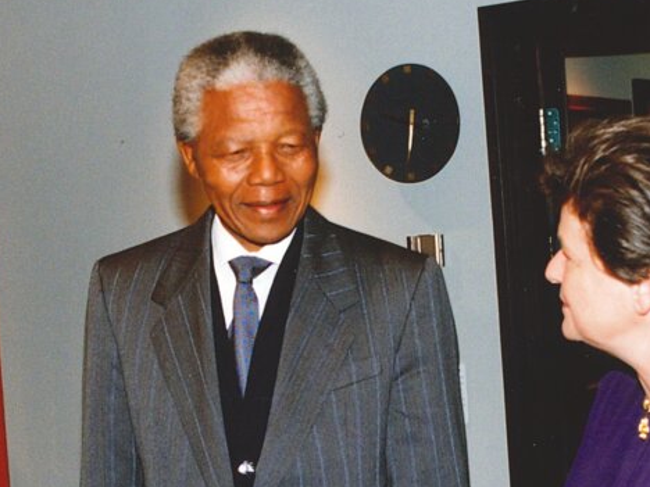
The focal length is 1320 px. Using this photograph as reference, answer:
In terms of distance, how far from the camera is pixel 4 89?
4.47 metres

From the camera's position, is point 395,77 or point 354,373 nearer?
point 354,373

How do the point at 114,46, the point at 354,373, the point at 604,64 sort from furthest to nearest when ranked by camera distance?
1. the point at 604,64
2. the point at 114,46
3. the point at 354,373

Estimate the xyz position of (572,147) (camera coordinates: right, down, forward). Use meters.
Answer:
(0.33, -0.13, 1.75)

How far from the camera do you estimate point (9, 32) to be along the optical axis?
444 cm

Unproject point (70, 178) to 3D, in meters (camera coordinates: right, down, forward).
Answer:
(-0.83, -0.21, 4.32)

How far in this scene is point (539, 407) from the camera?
3.53 m

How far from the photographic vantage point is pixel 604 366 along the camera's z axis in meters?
4.08

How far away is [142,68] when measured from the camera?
163 inches

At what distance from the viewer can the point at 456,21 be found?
357cm

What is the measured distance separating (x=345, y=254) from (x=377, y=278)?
0.07m

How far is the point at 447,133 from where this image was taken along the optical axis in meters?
3.60

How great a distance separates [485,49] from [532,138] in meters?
0.27

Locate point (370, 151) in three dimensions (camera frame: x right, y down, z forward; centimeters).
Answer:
(13, -26, 371)

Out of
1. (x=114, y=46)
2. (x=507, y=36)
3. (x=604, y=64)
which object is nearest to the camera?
(x=507, y=36)

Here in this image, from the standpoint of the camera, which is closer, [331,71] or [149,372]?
[149,372]

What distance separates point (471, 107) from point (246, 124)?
1.60 meters

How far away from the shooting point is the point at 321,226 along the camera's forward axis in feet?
7.12

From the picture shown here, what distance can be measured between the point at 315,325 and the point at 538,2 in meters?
1.67

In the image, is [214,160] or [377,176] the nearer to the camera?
[214,160]

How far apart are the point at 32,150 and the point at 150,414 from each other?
8.23 ft

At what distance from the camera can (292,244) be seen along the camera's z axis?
2.13 meters

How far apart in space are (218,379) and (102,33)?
2.41 m
